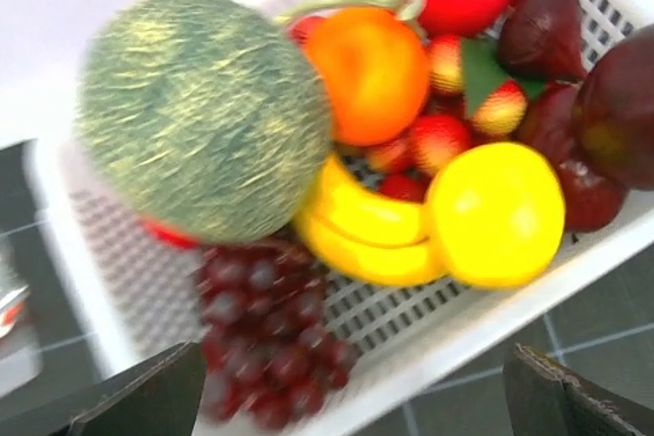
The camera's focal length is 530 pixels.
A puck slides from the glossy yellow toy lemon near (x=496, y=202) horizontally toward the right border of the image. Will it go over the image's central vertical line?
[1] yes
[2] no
[2]
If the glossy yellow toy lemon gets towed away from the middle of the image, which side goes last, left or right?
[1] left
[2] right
[1]
